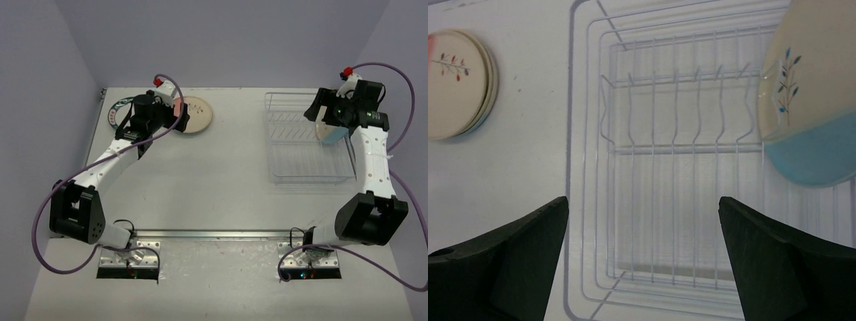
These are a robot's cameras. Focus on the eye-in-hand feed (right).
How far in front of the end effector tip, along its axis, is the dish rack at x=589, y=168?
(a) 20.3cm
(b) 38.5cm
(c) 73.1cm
a
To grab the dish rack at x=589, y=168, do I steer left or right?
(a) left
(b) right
a
